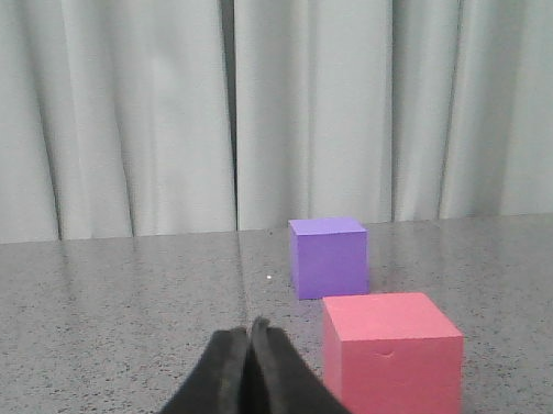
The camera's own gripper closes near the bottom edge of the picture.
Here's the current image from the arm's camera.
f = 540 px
The fingertips would draw level with the purple cube after a forward move of 13.2 inches.
To line up with the purple cube, the gripper must shift right.
